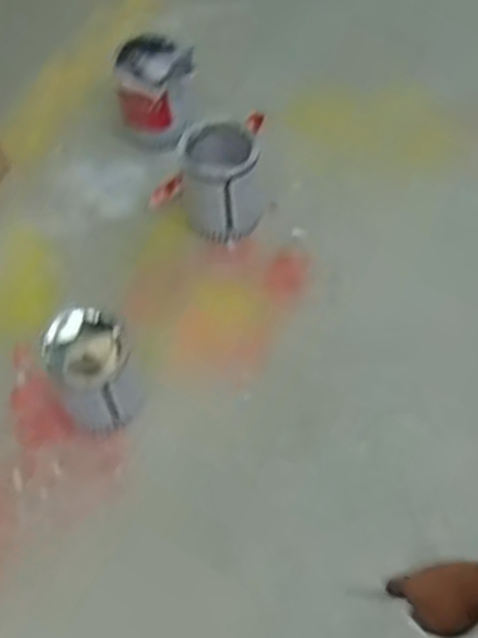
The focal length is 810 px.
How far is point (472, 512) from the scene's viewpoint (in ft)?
4.952

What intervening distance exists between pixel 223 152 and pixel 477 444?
0.767 metres

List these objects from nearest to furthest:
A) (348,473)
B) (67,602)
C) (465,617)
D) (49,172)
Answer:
(465,617)
(67,602)
(348,473)
(49,172)

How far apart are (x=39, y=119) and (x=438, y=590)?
1.604m

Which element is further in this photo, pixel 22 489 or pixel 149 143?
pixel 149 143

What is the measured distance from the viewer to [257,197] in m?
1.737

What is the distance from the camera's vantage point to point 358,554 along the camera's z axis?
4.894ft

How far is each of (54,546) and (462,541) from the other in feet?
2.458

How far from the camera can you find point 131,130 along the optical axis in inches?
73.62

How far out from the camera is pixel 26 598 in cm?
139.2

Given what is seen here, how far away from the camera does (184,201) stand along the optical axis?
6.020 feet

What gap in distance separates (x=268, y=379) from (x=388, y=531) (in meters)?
0.365

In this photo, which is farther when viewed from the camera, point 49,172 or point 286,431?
point 49,172

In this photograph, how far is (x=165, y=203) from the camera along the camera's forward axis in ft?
6.096

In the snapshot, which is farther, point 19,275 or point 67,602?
point 19,275

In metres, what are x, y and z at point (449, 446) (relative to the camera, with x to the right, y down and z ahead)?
(0.404, 0.245, 1.560)

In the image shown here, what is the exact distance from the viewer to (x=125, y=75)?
5.927ft

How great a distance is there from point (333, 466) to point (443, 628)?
34.96 inches

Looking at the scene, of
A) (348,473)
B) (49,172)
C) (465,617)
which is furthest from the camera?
(49,172)

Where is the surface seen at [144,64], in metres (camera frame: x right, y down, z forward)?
(-0.208, -0.557, 1.812)

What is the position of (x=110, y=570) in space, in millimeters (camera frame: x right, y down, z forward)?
(-232, 457, 1451)

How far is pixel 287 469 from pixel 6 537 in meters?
0.532

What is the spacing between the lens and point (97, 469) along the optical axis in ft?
4.980
